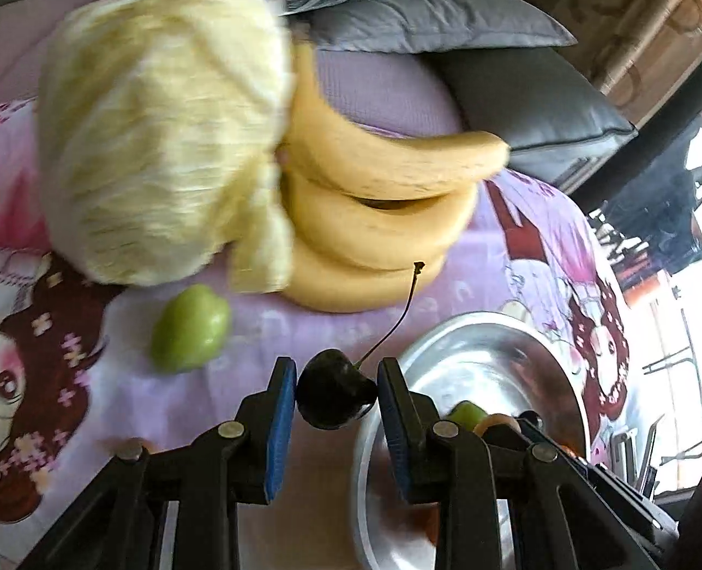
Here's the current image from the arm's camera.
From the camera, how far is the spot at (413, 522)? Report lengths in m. 0.176 metres.
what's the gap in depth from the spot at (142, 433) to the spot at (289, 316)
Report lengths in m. 0.063 metres.
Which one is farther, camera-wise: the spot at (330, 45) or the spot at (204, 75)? The spot at (330, 45).
